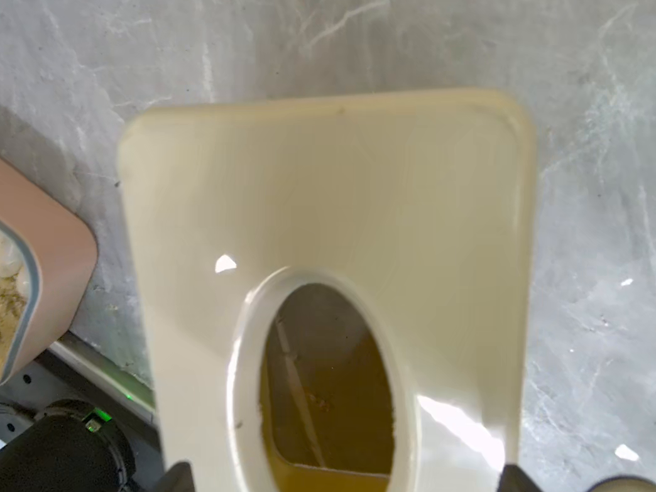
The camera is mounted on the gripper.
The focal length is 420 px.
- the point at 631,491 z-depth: 19.4 cm
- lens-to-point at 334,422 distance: 22.6 cm
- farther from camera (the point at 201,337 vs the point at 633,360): The point at 633,360
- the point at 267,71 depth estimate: 19.2 cm
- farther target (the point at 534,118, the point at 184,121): The point at 534,118
